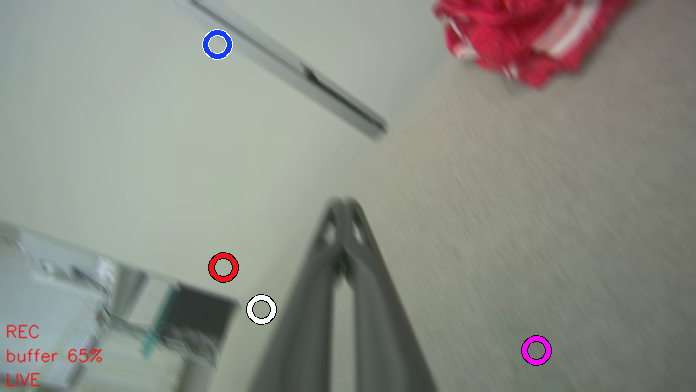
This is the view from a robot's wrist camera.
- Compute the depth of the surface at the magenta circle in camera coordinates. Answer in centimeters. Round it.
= 13
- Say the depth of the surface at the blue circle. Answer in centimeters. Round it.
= 58
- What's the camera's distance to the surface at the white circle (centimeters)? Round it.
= 50
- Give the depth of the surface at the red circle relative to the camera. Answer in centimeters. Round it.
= 107
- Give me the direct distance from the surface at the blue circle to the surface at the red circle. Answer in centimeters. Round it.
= 82
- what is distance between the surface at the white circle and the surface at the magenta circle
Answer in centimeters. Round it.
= 47
